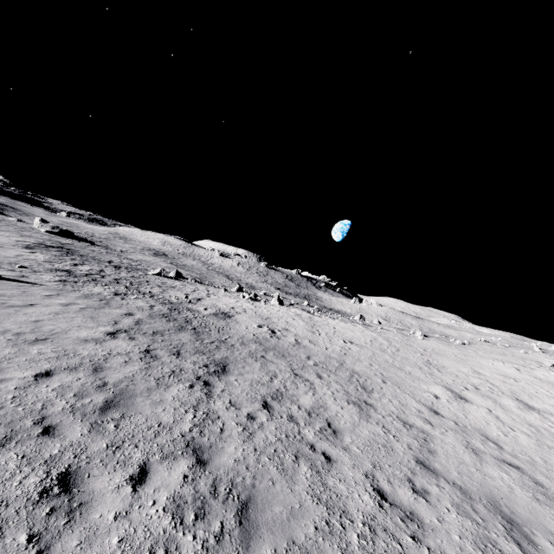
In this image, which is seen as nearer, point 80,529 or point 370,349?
point 80,529

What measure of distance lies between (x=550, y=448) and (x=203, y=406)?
1153 centimetres

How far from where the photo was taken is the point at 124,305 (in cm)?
1548

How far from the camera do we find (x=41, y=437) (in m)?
4.96

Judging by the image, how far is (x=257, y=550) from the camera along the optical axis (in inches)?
159

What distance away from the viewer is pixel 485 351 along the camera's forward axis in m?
21.2

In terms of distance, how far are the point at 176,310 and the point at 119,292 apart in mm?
4858

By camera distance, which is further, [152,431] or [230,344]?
[230,344]

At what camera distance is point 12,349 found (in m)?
7.63

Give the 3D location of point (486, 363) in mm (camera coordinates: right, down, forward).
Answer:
(13522, 5604, 17844)

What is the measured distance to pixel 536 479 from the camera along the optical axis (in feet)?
24.9

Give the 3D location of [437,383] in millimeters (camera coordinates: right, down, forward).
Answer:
(7998, 5282, 13797)

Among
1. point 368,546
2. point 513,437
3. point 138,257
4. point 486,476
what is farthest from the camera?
point 138,257

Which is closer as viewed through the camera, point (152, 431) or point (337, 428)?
point (152, 431)

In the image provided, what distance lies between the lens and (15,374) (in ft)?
21.5

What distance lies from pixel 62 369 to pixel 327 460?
7.14 m

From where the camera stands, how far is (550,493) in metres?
7.10

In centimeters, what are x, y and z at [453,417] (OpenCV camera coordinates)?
(662, 529, 1041)

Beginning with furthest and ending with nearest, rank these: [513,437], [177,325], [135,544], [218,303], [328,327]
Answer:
[218,303] > [328,327] > [177,325] > [513,437] > [135,544]

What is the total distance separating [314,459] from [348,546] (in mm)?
1981

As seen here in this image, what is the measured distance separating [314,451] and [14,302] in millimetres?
13027

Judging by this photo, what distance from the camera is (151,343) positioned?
10820 millimetres

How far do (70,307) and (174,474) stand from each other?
1103 cm
